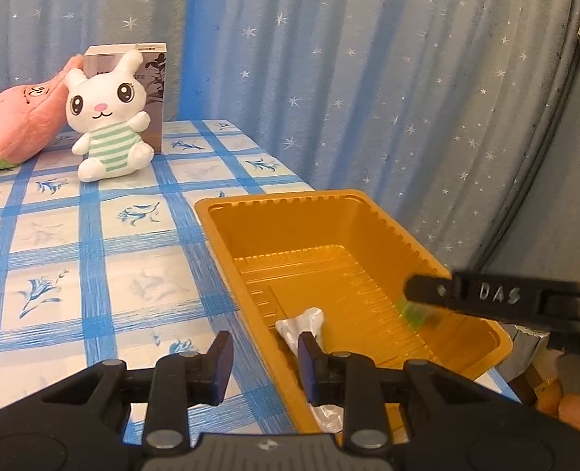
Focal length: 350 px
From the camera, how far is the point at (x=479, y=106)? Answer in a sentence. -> The distance from the camera to the point at (x=479, y=106) comes out to 94.6 cm.
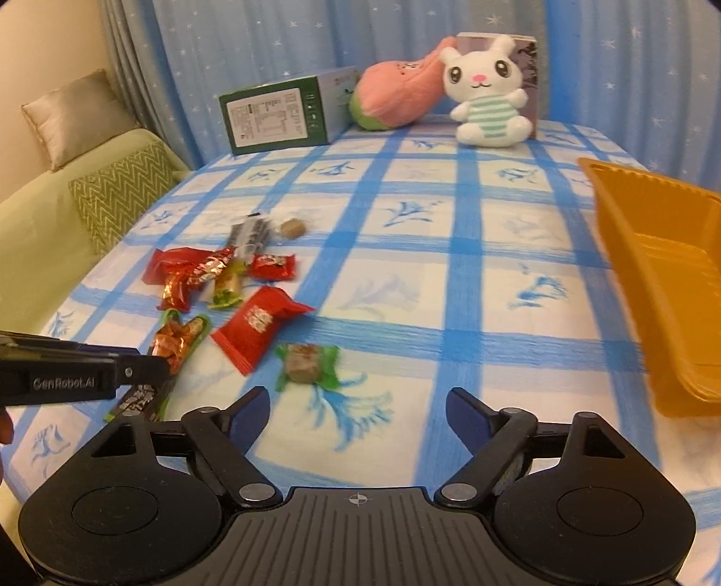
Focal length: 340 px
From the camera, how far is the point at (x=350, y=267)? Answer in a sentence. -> The distance from the camera to the point at (x=350, y=267) comes out to 29.1 cm.
